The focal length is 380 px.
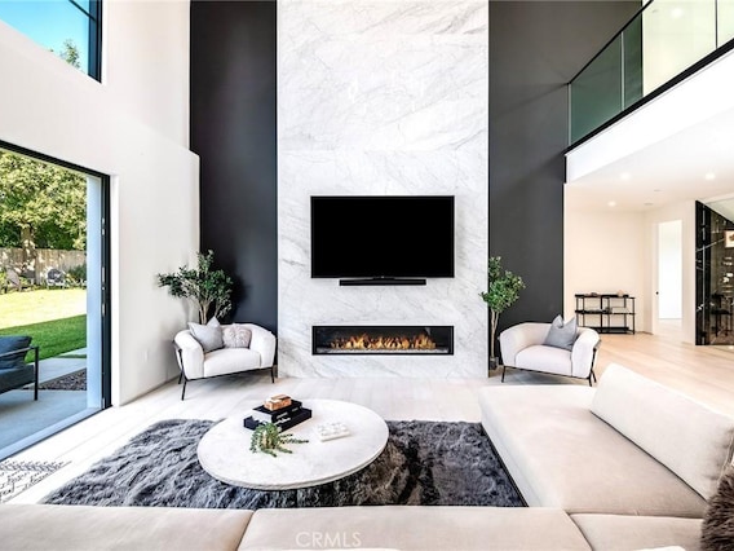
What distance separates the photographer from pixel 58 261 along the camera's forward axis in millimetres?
3410

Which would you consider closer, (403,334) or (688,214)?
(403,334)

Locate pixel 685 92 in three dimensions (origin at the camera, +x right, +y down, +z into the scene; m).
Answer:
(2.77, -1.58, 3.16)

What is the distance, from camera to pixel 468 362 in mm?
4780

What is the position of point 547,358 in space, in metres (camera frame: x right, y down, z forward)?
(2.04, 0.94, 4.19)

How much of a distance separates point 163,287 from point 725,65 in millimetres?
5708

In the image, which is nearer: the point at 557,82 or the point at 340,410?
the point at 340,410

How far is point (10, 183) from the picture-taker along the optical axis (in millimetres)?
2968

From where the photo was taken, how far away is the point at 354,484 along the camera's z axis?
7.58 feet

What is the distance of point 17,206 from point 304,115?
305 cm

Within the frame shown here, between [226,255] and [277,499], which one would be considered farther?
[226,255]

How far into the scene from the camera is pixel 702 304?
642 centimetres

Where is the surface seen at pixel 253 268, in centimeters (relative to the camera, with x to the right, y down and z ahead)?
(-155, -10, 534)

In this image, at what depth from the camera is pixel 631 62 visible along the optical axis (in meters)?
4.30

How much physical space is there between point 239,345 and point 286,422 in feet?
8.27

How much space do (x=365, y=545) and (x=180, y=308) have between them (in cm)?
436

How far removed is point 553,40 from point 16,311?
6679 mm

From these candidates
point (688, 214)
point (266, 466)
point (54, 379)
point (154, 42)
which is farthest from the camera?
point (688, 214)

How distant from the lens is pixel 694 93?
3066mm

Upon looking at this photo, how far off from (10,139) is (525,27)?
579cm

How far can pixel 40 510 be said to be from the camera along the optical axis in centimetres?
146

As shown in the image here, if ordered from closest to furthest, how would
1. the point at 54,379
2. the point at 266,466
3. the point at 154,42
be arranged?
the point at 266,466, the point at 54,379, the point at 154,42

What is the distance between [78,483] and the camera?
2.45 metres
